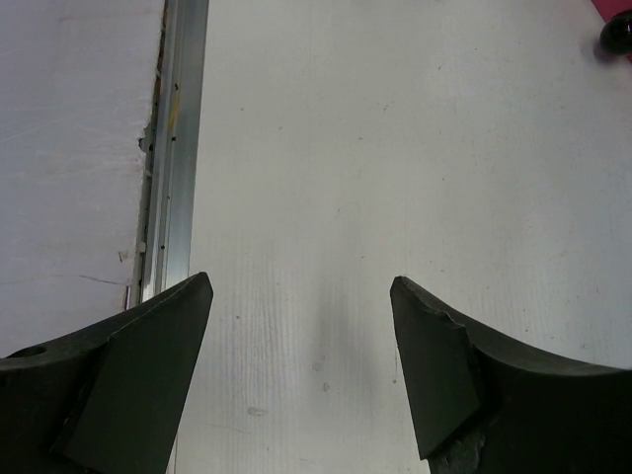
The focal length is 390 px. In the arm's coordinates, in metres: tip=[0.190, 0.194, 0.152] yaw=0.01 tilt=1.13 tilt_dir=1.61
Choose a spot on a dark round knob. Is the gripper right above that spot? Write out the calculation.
Dark round knob: at (616, 38)
Going straight down, the gripper lands at: (319, 310)
Error right in the image ≈ 0.217 m
Error up in the image ≈ 0.193 m
Image right, in the arm's axes = (cos(yaw), sin(yaw)) = (cos(0.01), sin(0.01)) = (1.000, 0.010)
Image up, in the arm's axes = (-sin(yaw), cos(yaw)) = (-0.010, 1.000)
Move = error right × image right + error up × image up = 0.217 × (1.000, 0.010) + 0.193 × (-0.010, 1.000) = (0.215, 0.195) m
New position = tip + move = (0.190, 0.194) + (0.215, 0.195) = (0.405, 0.389) m
Length of the move = √(0.215² + 0.195²) = 0.290 m
Lined up (within 0.02 m)? 0.290 ≥ 0.02, so no
